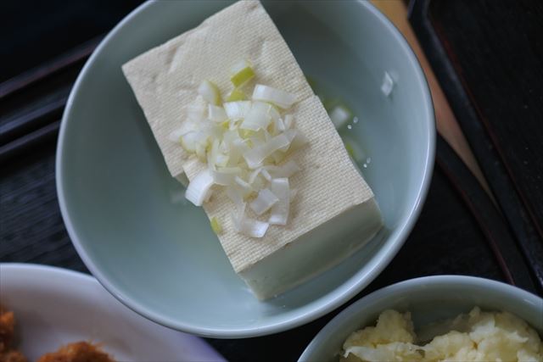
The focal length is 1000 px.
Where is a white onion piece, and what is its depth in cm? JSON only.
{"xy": [265, 150], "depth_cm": 30.1}
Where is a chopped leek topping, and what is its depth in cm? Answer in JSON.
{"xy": [243, 151], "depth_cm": 30.5}
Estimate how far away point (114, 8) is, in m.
0.359
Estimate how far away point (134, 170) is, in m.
0.341
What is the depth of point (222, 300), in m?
0.321
